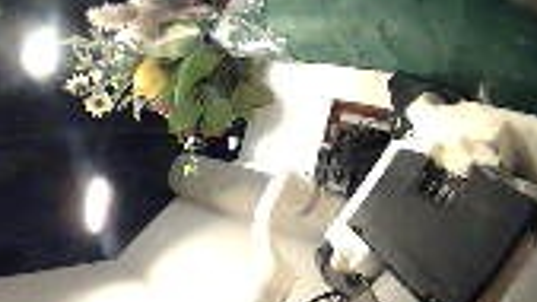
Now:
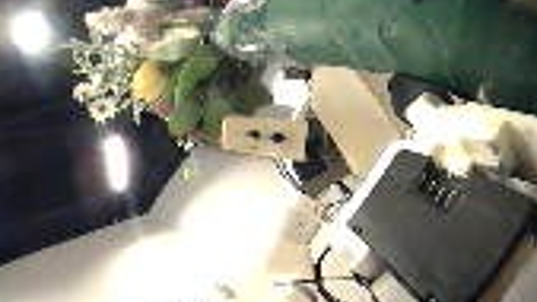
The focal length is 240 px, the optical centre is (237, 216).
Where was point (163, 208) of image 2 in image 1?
[133, 257]
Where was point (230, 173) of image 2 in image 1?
[204, 232]
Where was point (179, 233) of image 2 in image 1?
[148, 285]
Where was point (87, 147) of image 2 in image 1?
[67, 178]
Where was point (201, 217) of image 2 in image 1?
[173, 270]
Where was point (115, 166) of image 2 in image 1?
[92, 204]
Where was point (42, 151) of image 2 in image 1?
[28, 176]
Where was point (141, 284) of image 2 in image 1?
out of view
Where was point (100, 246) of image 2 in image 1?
[66, 285]
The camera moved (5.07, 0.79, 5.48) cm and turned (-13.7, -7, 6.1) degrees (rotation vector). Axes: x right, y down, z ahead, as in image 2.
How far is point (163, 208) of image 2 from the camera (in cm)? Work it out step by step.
Match in image 1: (133, 257)
Lens distortion: small
Without the rotation = (133, 257) rotated by (13.7, 7, -6.1) degrees = (169, 207)
Disparity in x = 169 - 163 = 6 px, too small to triangulate
Depth by eye ≈ 298.8 cm
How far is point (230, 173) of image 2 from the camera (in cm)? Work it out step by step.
Match in image 1: (204, 232)
Lens distortion: small
Without the rotation = (204, 232) rotated by (13.7, 7, -6.1) degrees = (232, 176)
Disparity in y = 176 - 173 = 3 px, too small to triangulate
Depth by eye ≈ 294.4 cm
